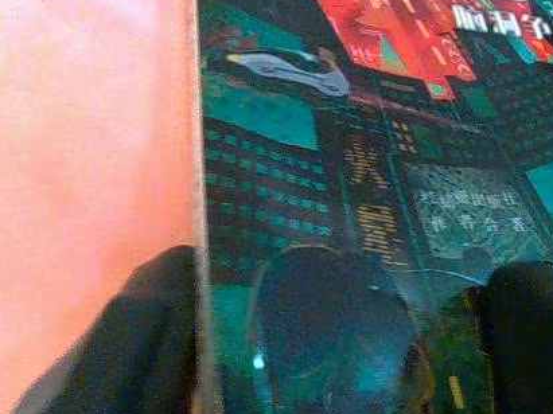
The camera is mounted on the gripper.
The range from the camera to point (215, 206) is 9 cm.
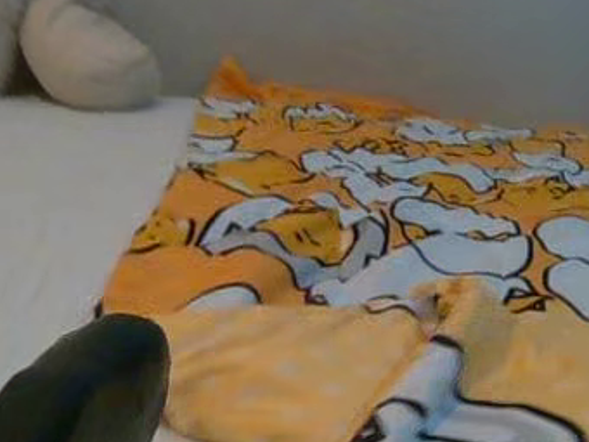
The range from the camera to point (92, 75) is 113 cm.
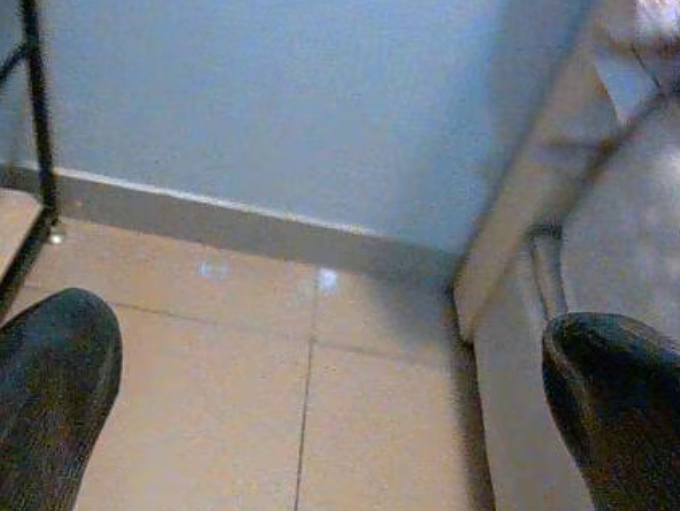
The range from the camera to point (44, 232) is 100 cm.
